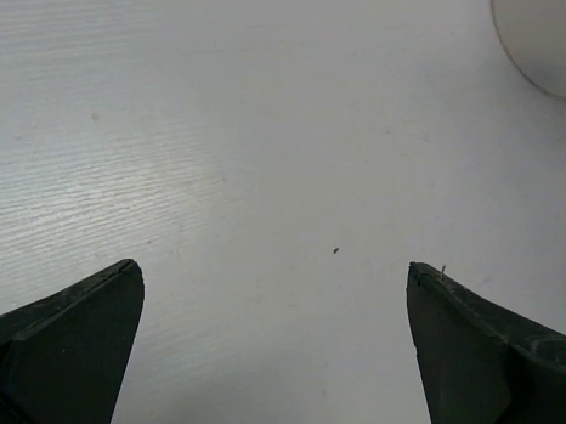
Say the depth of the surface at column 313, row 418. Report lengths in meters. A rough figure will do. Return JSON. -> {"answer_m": 0.32}
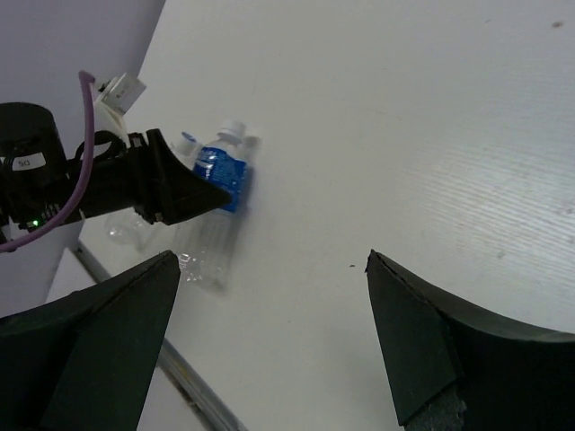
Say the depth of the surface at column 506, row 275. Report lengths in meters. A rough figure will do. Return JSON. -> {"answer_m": 0.28}
